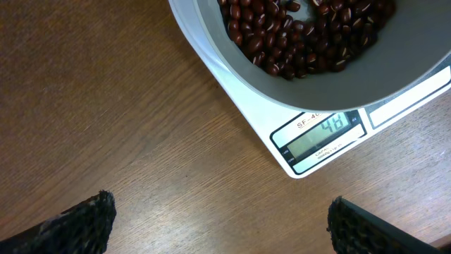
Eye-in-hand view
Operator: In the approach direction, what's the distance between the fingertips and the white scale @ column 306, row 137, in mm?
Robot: 91 mm.
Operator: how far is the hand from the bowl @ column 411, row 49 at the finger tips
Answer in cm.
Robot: 11.0 cm.
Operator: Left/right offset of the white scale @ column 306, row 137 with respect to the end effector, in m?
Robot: Right: 0.065 m.
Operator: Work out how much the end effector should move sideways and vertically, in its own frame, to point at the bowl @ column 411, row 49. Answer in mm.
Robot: Right: 85 mm / up: 59 mm.
